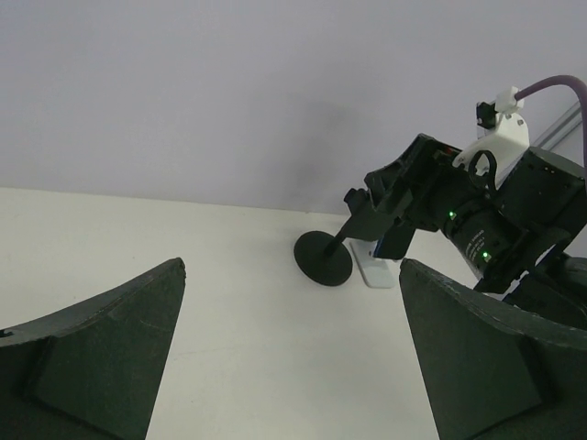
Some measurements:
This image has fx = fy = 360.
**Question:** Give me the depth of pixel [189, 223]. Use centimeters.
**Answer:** The depth is 56.7 centimeters.

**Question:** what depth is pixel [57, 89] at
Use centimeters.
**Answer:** 40.0 centimeters from the camera.

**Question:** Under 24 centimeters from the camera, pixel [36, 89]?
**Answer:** No

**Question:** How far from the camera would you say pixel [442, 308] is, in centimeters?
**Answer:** Pixel [442, 308] sits about 10.6 centimeters away.

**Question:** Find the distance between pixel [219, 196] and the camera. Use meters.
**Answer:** About 0.605 meters from the camera.

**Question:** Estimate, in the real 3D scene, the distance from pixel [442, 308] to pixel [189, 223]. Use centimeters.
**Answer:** 50.8 centimeters or so.

